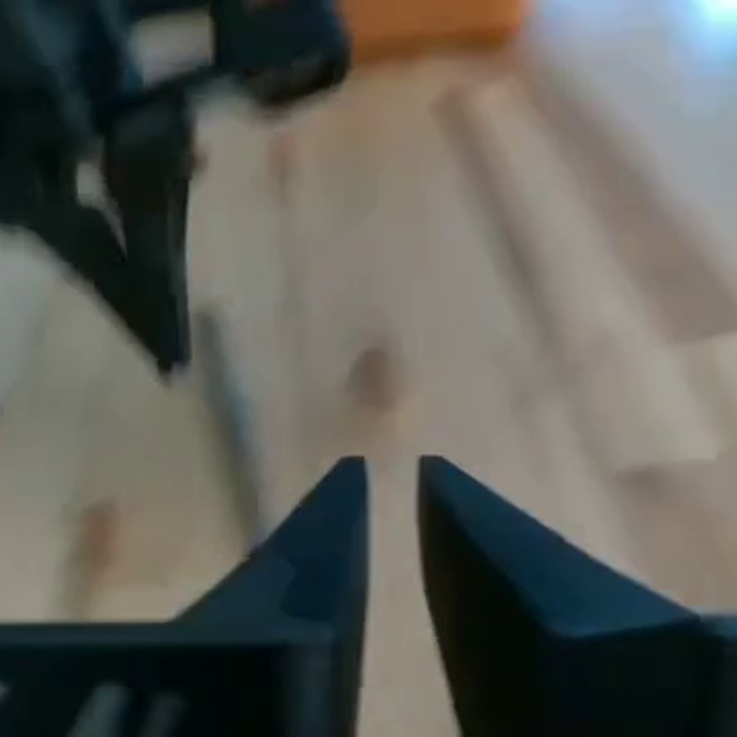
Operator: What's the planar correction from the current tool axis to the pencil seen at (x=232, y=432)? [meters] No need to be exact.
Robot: Left: 0.05 m and down: 0.06 m
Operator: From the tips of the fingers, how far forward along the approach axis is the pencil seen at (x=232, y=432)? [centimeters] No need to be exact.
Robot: Roughly 13 cm
